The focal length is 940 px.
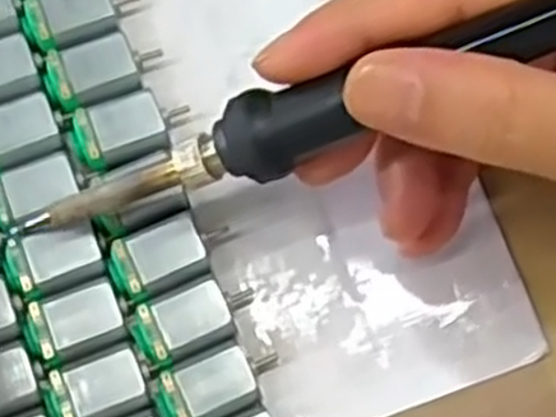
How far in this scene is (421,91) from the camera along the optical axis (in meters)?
0.197

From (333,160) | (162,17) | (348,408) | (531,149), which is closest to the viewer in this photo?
(531,149)

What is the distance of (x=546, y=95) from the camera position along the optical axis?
195 millimetres

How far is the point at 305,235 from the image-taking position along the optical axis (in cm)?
27.8

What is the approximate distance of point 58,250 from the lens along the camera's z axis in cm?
26.5

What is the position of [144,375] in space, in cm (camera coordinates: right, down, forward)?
(-3.6, 4.5, 25.5)

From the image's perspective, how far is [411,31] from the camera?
0.213 m

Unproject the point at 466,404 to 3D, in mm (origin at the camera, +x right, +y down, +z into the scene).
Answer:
(54, 56, 266)

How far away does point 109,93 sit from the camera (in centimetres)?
27.7

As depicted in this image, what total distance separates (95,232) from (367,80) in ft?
0.338

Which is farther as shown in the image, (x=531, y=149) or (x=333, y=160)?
(x=333, y=160)

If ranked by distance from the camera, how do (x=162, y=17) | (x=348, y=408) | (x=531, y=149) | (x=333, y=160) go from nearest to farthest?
(x=531, y=149) → (x=333, y=160) → (x=348, y=408) → (x=162, y=17)

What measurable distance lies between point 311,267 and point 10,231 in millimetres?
85

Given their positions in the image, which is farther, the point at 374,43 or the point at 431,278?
the point at 431,278

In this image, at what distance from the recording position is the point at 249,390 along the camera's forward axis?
0.254 m

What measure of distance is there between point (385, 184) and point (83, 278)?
0.088 metres

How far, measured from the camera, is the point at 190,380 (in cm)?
25.4

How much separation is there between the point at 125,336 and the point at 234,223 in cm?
4.6

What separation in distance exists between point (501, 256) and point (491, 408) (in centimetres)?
4.4

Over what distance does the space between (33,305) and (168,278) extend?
3.7 cm

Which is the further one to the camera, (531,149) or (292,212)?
(292,212)

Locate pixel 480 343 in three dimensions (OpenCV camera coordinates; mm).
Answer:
(58, 39, 268)

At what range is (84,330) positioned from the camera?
26.2cm
